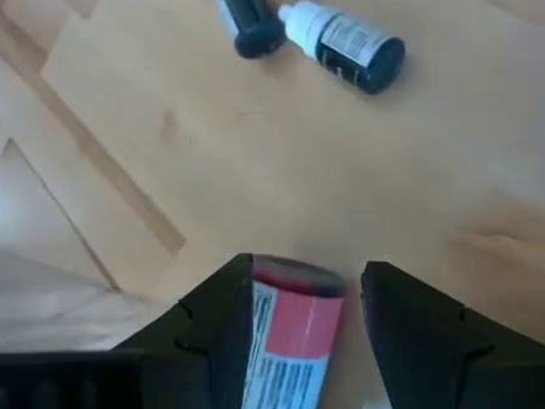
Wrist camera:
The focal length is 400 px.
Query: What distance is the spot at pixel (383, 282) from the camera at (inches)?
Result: 3.5 inches.
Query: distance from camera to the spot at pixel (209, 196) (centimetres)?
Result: 19.6 centimetres or so.
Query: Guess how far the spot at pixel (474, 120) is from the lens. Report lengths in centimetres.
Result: About 13.5 centimetres from the camera.
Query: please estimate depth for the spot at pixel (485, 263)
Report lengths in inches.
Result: 5.1 inches from the camera.
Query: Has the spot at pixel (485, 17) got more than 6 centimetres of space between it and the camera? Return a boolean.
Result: True
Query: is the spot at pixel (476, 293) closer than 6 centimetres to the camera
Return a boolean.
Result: False
